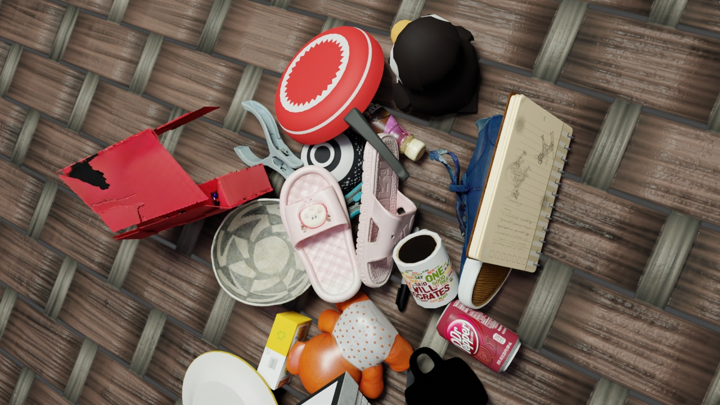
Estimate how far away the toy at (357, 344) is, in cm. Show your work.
Edge pixels: (308, 392), (386, 316)
Real size ≈ 17.3 cm
Size in the image = sqrt((386 - 308)^2 + (392 - 316)^2) = 109 px
Focal length ≈ 520 px
Distance from the camera = focal length * real size / size in the image = 520 * 17.3 / 109 = 82.5 cm
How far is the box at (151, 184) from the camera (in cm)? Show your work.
Edge pixels: (58, 172), (270, 190)
Real size ≈ 33.3 cm
Size in the image = sqrt((270 - 58)^2 + (190 - 172)^2) = 213 px
Distance from the camera = focal length * real size / size in the image = 520 * 33.3 / 213 = 81.3 cm
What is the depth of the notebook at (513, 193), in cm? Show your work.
Edge pixels: (543, 107), (499, 266)
Real size ≈ 22.8 cm
Size in the image = sqrt((543 - 499)^2 + (266 - 107)^2) = 165 px
Distance from the camera = focal length * real size / size in the image = 520 * 22.8 / 165 = 71.9 cm
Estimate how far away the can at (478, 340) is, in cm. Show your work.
Edge pixels: (442, 312), (513, 358)
Real size ≈ 12.5 cm
Size in the image = sqrt((513 - 442)^2 + (358 - 312)^2) = 85 px
Distance from the camera = focal length * real size / size in the image = 520 * 12.5 / 85 = 76.5 cm
